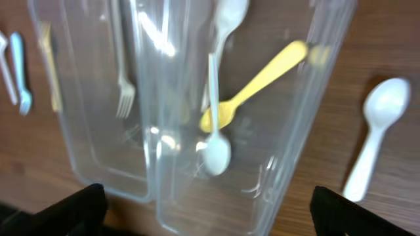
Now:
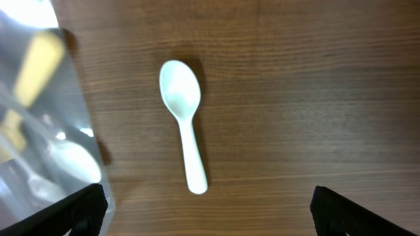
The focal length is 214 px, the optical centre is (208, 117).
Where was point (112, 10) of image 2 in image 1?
[355, 37]
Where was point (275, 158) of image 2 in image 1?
out of view
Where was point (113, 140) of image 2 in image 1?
[295, 134]
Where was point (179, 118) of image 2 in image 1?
[374, 126]
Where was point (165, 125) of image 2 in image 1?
[349, 131]
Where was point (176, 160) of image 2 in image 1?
[341, 164]
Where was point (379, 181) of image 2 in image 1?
out of view
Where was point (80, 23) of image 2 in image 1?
[324, 42]
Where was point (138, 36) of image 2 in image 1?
[366, 57]
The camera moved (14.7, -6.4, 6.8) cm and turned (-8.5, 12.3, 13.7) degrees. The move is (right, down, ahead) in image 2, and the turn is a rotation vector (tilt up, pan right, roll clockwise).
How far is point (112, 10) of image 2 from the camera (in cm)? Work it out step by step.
Match in image 1: (355, 37)
Lens distortion: small
Without the rotation = (355, 37) rotated by (8.5, -12.3, -13.7) degrees = (279, -18)
Parallax in x = 279 - 112 = 167 px
Pixels from centre = 279 - 208 = 71 px
Depth = (focal length * move right - pixels from centre * move ahead) / parallax = (214 * 14.7 - 71 * 6.8) / 167 = (3145.8 - 482.8) / 167 = 2663 / 167 = 15.9 cm
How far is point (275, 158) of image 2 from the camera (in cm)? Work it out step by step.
Match in image 1: out of view, so can't triangulate
Estimated depth: about 22.5 cm
